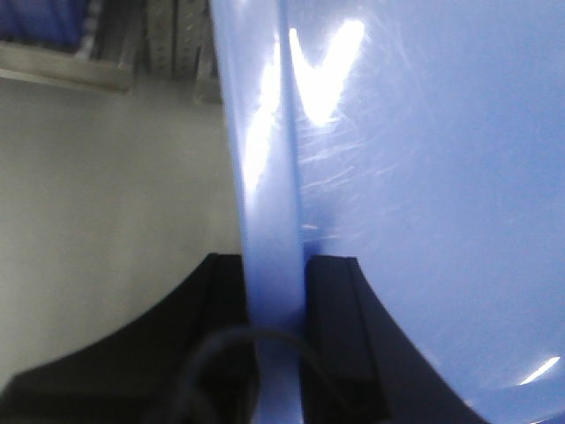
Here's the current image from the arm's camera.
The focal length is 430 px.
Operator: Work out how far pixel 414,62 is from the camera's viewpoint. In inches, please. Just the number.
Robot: 5.3
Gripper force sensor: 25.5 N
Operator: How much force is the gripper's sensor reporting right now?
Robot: 25.5 N
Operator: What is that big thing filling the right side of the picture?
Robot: A shiny, smooth blue object with a rim
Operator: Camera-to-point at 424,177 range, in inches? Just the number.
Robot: 5.6
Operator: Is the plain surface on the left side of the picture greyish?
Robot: Yes
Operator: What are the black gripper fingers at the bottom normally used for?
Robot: They are used for grasping and holding objects.
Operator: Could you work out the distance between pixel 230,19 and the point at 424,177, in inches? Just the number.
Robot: 3.4
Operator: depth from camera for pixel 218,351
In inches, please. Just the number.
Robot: 2.9
